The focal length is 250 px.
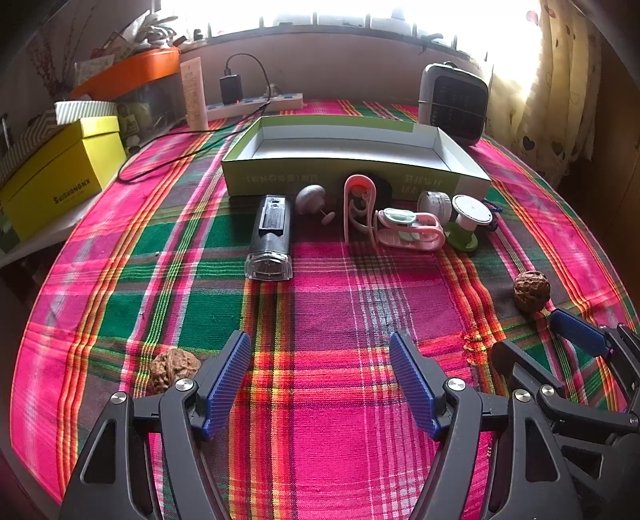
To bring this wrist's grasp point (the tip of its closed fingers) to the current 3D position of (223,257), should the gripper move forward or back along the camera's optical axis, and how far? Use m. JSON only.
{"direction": "forward", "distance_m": 0.030}

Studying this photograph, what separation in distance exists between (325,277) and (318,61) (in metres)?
0.62

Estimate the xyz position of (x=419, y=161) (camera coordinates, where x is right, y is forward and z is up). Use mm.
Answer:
(119, 258, 132)

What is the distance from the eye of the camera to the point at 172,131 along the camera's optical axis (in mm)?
404

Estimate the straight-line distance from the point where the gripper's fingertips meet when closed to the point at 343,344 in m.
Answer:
0.01

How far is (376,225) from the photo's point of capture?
0.16 metres

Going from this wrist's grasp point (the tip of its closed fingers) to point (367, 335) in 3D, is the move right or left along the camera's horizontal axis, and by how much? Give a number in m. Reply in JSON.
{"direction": "right", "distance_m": 0.025}

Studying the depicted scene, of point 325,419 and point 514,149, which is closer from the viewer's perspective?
point 325,419

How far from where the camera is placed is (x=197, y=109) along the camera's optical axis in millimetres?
317

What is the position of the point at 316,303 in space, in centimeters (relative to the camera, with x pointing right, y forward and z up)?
(-0.2, 13.7, -1.8)

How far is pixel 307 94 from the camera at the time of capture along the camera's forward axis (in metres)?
0.52

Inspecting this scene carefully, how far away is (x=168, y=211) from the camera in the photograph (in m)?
0.20

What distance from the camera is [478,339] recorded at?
11.9 cm

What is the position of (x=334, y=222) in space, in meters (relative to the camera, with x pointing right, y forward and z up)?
(0.011, 0.182, 0.037)

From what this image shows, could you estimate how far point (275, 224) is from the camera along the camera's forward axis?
0.15 metres

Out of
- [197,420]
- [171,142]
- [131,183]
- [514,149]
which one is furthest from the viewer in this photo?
[514,149]

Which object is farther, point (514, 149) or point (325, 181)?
point (514, 149)

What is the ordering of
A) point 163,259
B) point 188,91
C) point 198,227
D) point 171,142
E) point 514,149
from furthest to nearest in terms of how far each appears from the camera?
point 514,149, point 171,142, point 188,91, point 198,227, point 163,259

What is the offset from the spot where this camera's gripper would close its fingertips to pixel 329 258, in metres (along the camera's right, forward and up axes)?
(0.006, 0.028, 0.043)

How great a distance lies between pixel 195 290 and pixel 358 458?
0.13m

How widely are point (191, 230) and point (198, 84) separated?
31.4cm

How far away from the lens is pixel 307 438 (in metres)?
0.09

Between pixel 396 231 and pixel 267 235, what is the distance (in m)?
0.09

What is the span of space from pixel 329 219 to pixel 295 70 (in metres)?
0.57

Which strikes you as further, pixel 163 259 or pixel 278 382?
pixel 163 259

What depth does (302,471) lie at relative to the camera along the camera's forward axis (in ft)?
0.26

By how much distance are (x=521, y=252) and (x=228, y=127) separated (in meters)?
0.45
